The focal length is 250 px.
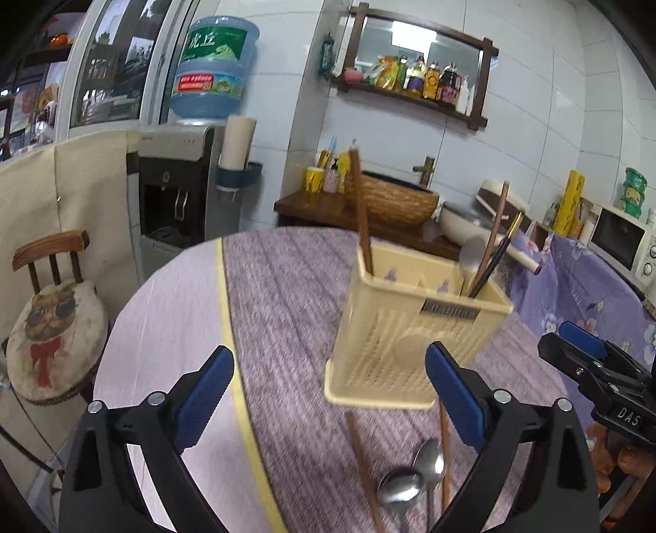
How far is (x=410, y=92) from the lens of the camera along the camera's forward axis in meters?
0.854

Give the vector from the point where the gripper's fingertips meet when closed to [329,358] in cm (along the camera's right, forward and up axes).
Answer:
(0.1, 16.1, -6.6)

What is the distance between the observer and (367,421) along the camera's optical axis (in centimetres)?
22.3

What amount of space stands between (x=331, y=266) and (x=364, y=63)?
110.1cm

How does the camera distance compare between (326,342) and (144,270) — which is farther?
(144,270)

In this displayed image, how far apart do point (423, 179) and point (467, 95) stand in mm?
493

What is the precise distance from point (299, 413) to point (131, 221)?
0.907 m

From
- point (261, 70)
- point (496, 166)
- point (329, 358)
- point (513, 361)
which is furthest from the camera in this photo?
point (496, 166)

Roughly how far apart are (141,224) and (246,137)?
0.511 meters

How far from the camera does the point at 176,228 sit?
74.8 cm

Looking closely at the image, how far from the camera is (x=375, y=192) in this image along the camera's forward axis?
2.604 feet

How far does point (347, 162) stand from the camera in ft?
3.508

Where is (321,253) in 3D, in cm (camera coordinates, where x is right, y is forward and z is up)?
(-1.6, 53.3, 4.6)

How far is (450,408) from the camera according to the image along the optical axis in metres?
0.079

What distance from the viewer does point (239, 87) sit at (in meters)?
0.623

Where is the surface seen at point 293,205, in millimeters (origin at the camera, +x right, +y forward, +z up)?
(-121, 841, 242)

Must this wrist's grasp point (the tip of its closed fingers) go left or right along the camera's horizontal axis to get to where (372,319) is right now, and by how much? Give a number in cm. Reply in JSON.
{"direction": "right", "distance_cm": 3.2}

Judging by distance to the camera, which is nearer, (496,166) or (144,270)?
(144,270)

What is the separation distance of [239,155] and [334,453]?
73.3cm

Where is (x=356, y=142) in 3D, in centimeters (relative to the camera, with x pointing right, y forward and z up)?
(13.4, 108.7, 63.7)

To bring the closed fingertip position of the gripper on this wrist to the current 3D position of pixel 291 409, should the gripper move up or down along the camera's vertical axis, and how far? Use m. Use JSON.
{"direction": "down", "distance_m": 0.097}

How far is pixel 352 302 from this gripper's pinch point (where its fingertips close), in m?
0.066

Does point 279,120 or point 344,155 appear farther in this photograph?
point 344,155

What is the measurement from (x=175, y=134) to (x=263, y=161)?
13.93 inches

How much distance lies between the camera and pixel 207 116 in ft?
2.024

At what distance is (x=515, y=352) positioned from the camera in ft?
1.174

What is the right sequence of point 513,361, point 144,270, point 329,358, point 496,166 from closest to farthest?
1. point 329,358
2. point 513,361
3. point 144,270
4. point 496,166
